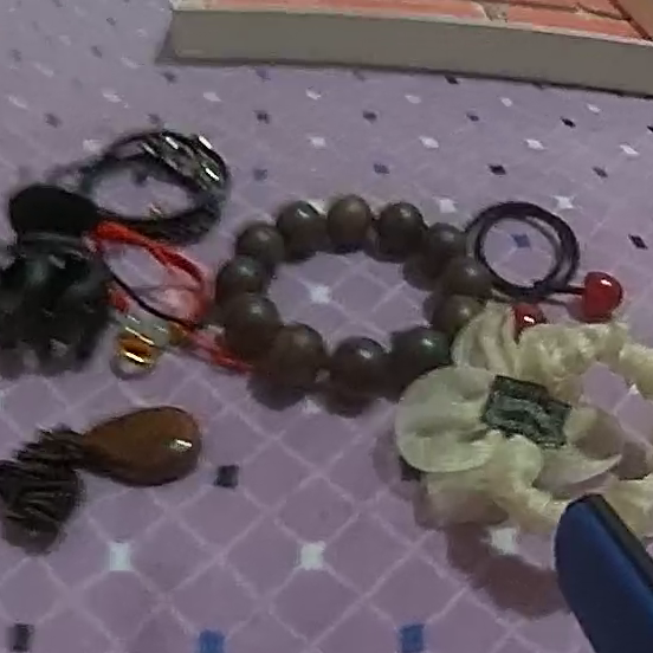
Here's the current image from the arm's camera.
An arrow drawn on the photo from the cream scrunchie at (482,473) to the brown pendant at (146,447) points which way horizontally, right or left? left
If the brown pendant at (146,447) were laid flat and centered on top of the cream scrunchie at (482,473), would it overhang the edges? no
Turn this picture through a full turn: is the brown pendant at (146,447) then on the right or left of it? left
